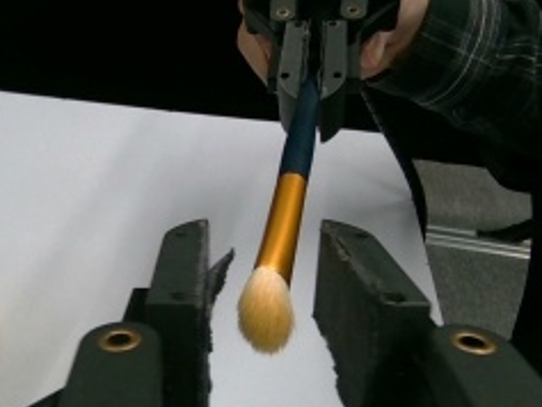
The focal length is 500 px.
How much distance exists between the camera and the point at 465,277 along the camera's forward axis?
4.558 ft

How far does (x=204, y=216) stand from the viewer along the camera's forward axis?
1.317ft

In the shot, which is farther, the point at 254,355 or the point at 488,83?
the point at 488,83

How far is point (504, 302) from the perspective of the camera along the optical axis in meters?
1.325

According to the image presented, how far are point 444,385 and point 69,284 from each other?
30.6 cm

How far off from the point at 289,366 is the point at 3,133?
14.67 inches

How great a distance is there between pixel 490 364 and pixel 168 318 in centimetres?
4.5

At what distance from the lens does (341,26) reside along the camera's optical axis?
0.194 metres

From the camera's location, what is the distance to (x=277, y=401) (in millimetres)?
274

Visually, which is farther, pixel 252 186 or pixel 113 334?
pixel 252 186

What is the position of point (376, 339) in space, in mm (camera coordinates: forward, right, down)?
(78, 16, 21)

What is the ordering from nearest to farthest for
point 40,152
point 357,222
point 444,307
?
point 357,222
point 40,152
point 444,307

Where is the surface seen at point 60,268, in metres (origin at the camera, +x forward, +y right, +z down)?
(0.336, -0.149, 0.046)

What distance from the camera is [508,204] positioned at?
1.718 metres

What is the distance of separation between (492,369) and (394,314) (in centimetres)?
1.5

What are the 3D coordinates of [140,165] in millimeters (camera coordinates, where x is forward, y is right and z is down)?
(452, -121, -35)

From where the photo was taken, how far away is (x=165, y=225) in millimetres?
387

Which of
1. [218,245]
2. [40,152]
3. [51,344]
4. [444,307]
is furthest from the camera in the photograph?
[444,307]

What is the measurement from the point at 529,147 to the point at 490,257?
1196mm

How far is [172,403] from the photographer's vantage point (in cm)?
7.5

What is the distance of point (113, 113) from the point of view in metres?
0.532

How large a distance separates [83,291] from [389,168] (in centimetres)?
30.4
